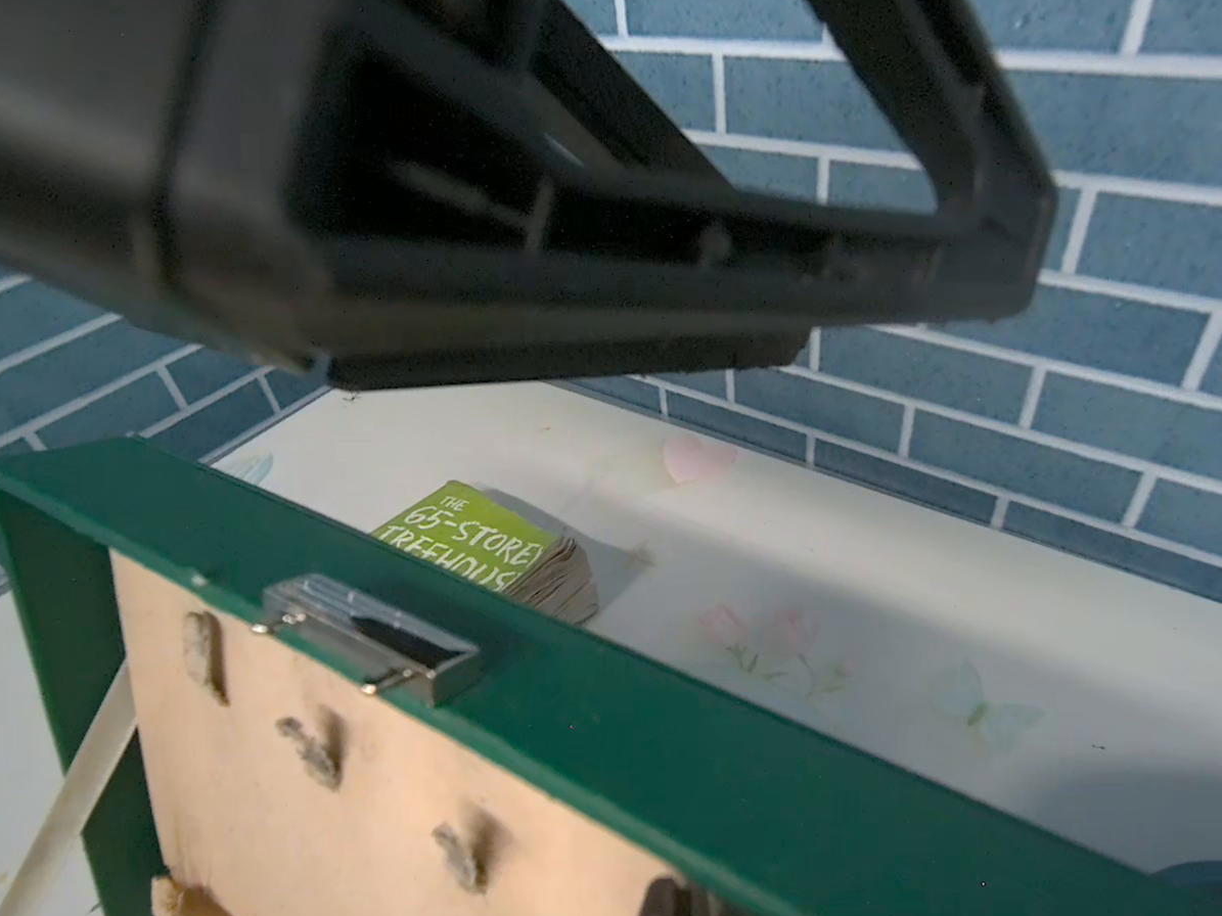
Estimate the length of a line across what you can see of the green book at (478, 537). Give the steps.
True size ≈ 10.5 cm
Edges: (409, 506), (595, 589)
Size in pixels = √((595 − 409)² + (589 − 506)²) = 204 px
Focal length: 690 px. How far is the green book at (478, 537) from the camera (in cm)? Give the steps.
Distance = focal length × true size ÷ size in pixels = 690 × 10.5 ÷ 204 = 35.5 cm
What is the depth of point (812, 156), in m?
0.361
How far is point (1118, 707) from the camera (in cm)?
31.4
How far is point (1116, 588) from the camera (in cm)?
36.2
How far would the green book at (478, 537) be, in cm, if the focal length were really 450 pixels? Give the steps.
Distance = focal length × true size ÷ size in pixels = 450 × 10.5 ÷ 204 = 23.2 cm
